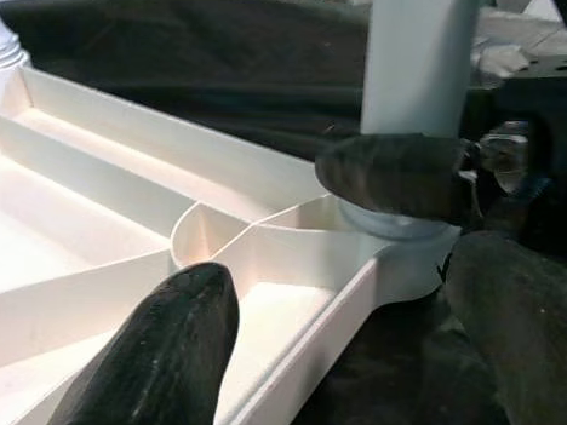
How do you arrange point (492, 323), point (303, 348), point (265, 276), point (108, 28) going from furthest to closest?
point (108, 28), point (265, 276), point (303, 348), point (492, 323)

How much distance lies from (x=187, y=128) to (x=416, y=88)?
13.9cm

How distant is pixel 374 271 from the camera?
0.181 meters

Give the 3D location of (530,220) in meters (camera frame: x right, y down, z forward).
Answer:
(0.071, 0.002, 0.139)

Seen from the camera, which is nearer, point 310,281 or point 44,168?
point 310,281

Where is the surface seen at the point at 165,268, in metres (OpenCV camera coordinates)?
(-0.045, 0.021, 0.193)

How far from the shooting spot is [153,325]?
0.072 meters

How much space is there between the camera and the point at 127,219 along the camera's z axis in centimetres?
24.5

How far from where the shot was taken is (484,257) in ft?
0.293

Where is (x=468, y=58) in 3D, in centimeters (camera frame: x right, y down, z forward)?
(5.9, -4.9, 15.4)

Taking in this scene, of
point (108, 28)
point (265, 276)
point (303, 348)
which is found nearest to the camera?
point (303, 348)

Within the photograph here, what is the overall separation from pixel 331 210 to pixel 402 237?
38 millimetres

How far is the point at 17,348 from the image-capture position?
6.88 inches

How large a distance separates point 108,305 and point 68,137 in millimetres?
168

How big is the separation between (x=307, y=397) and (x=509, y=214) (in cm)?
8.7

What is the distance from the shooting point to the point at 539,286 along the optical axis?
0.071 m

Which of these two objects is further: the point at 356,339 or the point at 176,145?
the point at 176,145

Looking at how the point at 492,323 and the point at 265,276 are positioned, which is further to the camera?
the point at 265,276

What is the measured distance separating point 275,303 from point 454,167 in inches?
3.63

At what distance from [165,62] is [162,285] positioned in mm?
323

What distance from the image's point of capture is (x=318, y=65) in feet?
1.207

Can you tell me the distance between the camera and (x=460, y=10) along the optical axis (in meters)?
0.144

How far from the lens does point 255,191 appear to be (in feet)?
0.817
